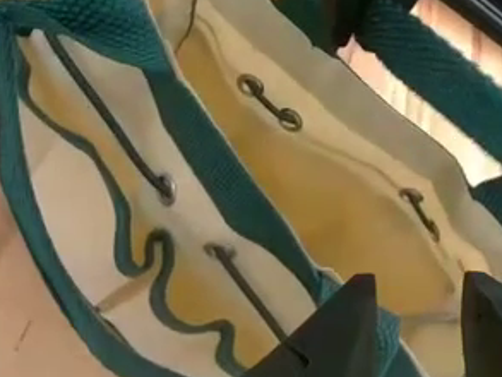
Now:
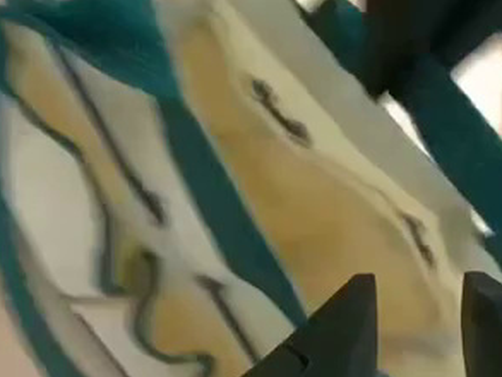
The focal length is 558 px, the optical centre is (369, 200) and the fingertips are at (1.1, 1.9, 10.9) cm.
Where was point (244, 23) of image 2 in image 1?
[229, 24]
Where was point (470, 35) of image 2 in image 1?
out of view
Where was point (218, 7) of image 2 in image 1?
[205, 14]
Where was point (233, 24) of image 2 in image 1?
[220, 28]
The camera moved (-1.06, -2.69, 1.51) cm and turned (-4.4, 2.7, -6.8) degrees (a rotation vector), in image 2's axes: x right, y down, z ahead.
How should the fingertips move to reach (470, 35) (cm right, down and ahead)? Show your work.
Match in image 1: out of view, so can't triangulate
Estimated depth ≈ 11.0 cm
Right of the camera = (x - centre x) · depth / focal length = (470 - 369) · 11.0 / 558 = 2.0 cm
Down from the camera = (y - centre y) · depth / focal length = (35 - 200) · 11.0 / 558 = -3.3 cm
From the fingertips = (right, down, depth) - fingertips = (2.0, -3.3, 11.0) - (1.1, 1.9, 10.9) = (0.9, -5.2, 0.1) cm
Between the fingers? no
